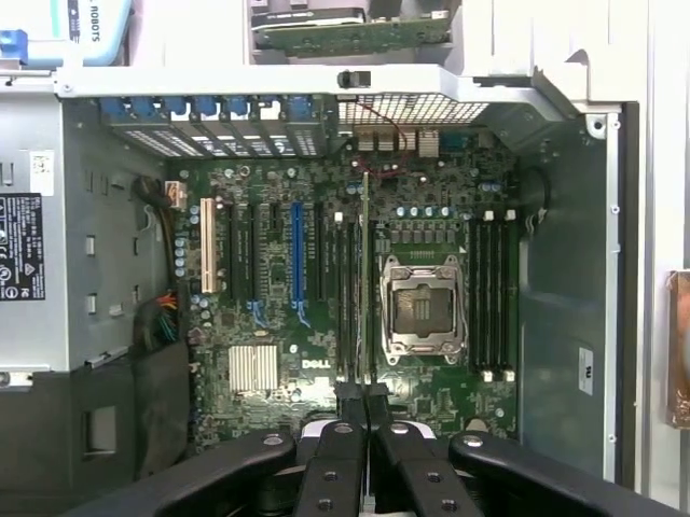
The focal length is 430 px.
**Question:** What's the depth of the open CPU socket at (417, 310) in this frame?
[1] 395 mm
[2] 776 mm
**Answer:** 1

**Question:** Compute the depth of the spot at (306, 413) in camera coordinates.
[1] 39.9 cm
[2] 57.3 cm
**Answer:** 1

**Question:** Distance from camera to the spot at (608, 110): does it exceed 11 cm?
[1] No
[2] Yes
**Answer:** 2

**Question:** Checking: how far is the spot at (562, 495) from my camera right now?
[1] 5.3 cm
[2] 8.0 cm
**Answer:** 2

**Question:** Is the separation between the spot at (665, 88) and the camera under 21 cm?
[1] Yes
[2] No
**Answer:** 2

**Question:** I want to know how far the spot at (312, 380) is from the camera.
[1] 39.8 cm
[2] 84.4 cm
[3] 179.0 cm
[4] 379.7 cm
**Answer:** 1

